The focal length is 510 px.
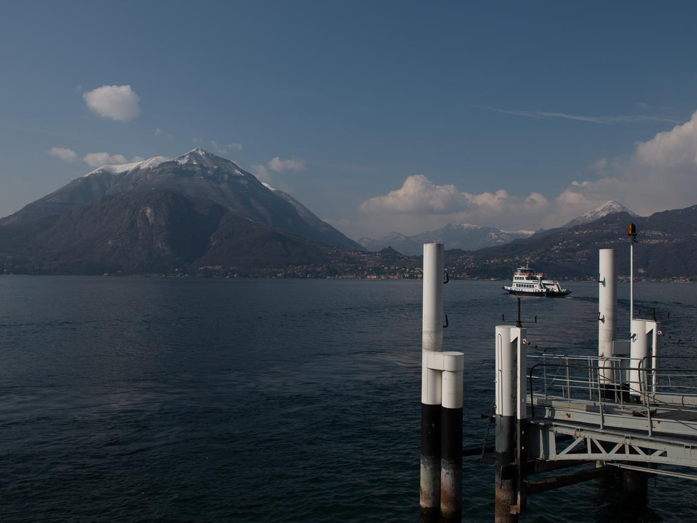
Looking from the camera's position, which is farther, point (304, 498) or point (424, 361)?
point (304, 498)

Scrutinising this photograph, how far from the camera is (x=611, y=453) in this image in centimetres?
1473

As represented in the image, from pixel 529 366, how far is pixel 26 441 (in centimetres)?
3680

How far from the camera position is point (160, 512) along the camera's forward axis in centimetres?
1946

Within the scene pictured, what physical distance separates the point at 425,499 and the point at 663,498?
11.4m

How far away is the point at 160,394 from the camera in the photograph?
37.8 m

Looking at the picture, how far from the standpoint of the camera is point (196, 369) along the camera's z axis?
47.6 m

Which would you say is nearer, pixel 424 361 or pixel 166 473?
pixel 424 361

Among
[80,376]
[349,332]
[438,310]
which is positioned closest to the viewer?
[438,310]

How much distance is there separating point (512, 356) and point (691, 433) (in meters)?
5.39

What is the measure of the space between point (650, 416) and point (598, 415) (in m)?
1.60

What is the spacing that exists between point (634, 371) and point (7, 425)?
33.5m

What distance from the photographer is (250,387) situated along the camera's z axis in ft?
131

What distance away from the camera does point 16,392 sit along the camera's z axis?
3832cm

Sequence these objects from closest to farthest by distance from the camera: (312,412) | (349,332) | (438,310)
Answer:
1. (438,310)
2. (312,412)
3. (349,332)

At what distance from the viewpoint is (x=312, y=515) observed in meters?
19.3

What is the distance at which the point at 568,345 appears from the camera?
6115 cm

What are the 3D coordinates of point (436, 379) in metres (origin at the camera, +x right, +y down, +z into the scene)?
(2.80, 3.75, 16.05)

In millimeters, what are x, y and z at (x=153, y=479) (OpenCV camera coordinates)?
(-8531, 9564, 22371)

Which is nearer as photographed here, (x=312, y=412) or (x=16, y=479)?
(x=16, y=479)

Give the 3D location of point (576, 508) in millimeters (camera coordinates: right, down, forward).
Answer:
(8950, 9693, 19705)

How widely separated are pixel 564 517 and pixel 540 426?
6.26 meters

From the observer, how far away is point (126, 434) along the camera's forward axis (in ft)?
92.5
